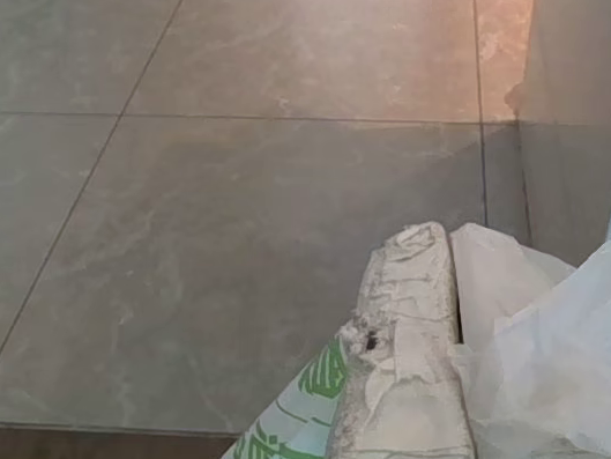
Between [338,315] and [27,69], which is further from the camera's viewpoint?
[27,69]

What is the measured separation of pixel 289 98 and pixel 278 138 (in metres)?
0.117

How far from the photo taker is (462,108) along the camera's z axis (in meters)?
1.272

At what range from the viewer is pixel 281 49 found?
1457 millimetres

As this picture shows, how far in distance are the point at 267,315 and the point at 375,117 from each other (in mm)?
459

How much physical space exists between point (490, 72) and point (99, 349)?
836 millimetres

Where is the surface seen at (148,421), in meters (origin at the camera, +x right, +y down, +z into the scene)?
(-0.178, 0.219, 0.862)

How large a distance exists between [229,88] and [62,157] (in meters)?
0.308

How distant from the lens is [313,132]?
4.104 ft

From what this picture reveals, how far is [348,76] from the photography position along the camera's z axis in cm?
137.2

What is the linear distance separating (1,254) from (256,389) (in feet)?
1.464

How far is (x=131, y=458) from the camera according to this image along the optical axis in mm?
829

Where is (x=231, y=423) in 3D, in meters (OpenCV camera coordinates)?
(-0.083, 0.221, 0.852)

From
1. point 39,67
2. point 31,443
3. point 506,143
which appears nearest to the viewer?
point 31,443

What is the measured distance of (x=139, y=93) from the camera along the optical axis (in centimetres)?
137.7

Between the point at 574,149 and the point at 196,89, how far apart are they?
795mm

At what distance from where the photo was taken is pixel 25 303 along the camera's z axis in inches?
40.09

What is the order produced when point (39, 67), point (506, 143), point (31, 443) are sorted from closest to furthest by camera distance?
point (31, 443), point (506, 143), point (39, 67)

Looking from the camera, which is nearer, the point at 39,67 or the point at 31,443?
the point at 31,443

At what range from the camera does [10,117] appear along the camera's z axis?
4.422 feet

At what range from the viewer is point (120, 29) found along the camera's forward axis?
61.34 inches

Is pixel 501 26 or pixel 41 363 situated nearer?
pixel 41 363

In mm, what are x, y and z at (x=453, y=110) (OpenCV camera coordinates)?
(252, -202, 1268)
